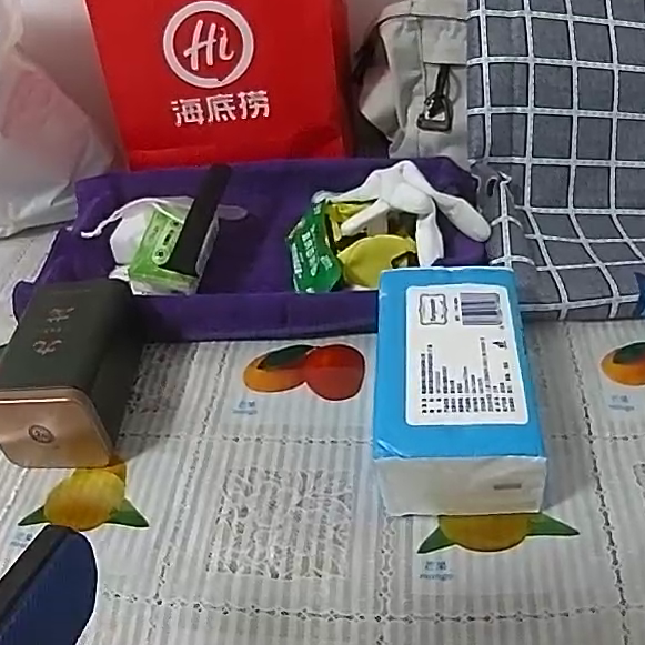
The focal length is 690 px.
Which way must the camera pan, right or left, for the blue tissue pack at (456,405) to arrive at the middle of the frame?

right

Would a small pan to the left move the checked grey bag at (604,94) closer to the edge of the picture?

yes

